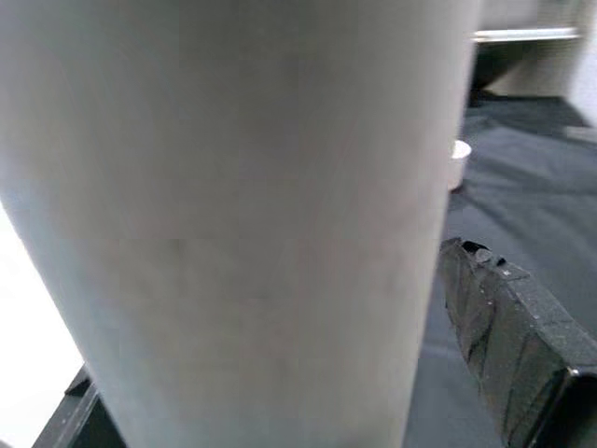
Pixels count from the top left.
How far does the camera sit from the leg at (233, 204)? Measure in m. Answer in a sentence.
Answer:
In this image, the depth of the leg at (233, 204) is roughly 0.046 m.
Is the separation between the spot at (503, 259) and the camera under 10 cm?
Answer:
Yes
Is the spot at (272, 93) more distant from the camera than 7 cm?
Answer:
No
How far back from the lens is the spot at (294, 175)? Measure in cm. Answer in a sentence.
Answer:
In camera coordinates, the spot at (294, 175) has a depth of 4.5 cm.
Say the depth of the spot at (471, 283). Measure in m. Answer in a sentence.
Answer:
The spot at (471, 283) appears at a camera distance of 0.081 m.
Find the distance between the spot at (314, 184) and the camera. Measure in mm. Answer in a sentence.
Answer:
The spot at (314, 184) sits 46 mm from the camera.
